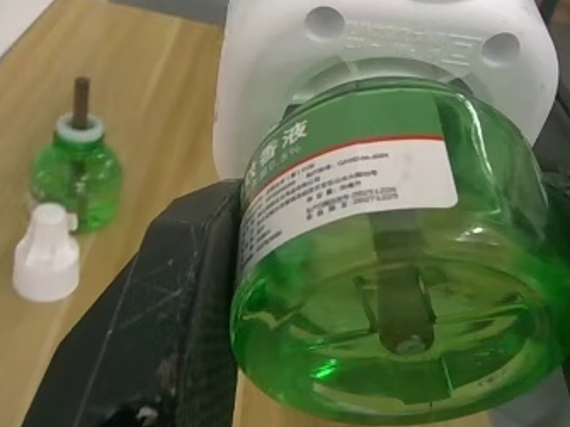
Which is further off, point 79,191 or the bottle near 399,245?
Point 79,191
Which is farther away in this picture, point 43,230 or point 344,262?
Point 43,230
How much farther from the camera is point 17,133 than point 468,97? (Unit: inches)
11.7in
